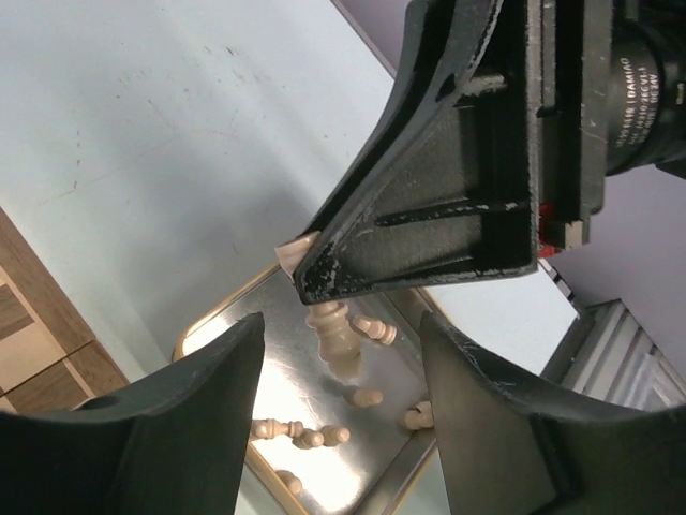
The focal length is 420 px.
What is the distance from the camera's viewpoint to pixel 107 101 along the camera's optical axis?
0.342m

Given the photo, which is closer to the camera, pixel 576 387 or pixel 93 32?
pixel 93 32

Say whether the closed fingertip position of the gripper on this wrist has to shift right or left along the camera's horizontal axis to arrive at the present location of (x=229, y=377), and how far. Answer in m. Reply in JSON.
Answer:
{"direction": "left", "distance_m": 0.027}

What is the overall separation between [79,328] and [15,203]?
10.9 centimetres

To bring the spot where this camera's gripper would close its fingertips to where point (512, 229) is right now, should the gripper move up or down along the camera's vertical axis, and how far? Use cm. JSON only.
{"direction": "up", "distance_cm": 2.8}

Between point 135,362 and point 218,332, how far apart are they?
59mm

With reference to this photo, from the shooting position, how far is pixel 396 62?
55.4 centimetres

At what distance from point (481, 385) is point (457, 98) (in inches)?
3.34

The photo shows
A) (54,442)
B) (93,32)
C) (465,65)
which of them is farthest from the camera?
(93,32)

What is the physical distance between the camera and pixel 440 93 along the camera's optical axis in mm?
129

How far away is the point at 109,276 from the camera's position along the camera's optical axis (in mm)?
300

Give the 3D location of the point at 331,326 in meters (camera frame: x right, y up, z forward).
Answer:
(-0.005, -0.024, 0.153)

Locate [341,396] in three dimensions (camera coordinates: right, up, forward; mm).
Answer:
(-4, -110, 340)

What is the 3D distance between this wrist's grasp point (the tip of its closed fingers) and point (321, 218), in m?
0.035

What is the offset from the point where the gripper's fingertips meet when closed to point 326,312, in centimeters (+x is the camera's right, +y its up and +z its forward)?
(-0.6, -0.1, 0.3)

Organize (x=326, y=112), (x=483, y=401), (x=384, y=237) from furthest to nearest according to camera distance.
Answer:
(x=326, y=112)
(x=384, y=237)
(x=483, y=401)

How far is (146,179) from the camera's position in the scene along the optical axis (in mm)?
335

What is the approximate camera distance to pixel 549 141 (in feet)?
0.443

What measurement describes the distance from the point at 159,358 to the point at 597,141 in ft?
0.952

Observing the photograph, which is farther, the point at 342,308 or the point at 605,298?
the point at 605,298

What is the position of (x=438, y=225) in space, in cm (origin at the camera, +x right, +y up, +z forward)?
(3.2, 1.2, 14.5)

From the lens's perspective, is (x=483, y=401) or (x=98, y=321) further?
(x=98, y=321)

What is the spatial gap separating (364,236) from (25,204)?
28.0 centimetres

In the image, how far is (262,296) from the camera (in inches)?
13.41

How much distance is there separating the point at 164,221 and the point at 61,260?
0.075m

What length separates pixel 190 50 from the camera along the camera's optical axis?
393 millimetres

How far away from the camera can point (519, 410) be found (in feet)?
0.204
